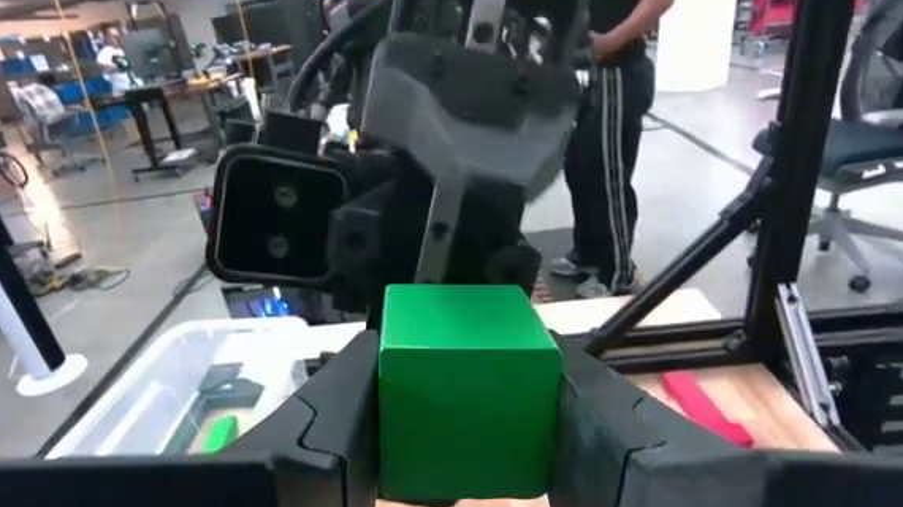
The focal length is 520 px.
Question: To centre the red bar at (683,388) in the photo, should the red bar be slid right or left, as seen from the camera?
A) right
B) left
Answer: B) left

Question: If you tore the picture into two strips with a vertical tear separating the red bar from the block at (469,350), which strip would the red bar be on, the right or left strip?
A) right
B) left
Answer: A) right

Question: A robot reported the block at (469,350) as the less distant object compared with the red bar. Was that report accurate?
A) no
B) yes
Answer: B) yes

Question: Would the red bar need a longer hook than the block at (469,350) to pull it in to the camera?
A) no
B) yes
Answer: B) yes

